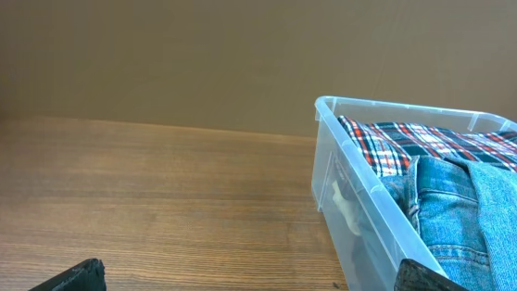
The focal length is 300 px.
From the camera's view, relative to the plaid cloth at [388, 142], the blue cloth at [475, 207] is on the right.
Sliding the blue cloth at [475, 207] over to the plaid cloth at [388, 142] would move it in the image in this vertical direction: up.
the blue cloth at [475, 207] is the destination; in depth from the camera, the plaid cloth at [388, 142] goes closer
